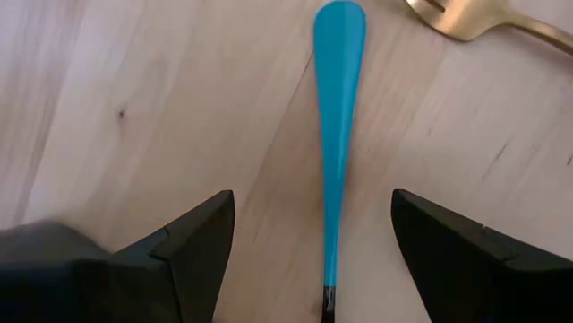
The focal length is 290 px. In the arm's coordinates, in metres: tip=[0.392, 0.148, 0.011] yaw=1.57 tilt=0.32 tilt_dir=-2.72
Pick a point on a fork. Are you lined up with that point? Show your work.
Fork: at (462, 18)
Where the gripper would land: (314, 202)
Error right in the picture ≈ 0.053 m
Error up in the picture ≈ 0.071 m
Picture right, in the arm's axes = (cos(yaw), sin(yaw)) = (cos(1.57), sin(1.57)) = (0.001, 1.000)
Picture up, in the arm's axes = (-sin(yaw), cos(yaw)) = (-1.000, 0.001)
Move = error right × picture right + error up × picture up = 0.053 × (0.001, 1.000) + 0.071 × (-1.000, 0.001) = (-0.071, 0.053) m
New position = tip + move = (0.392, 0.148) + (-0.071, 0.053) = (0.321, 0.201) m
Distance to move = √((-0.071)² + 0.053²) = 0.089 m
Lined up (within 0.02 m)? 0.089 ≥ 0.02, so no
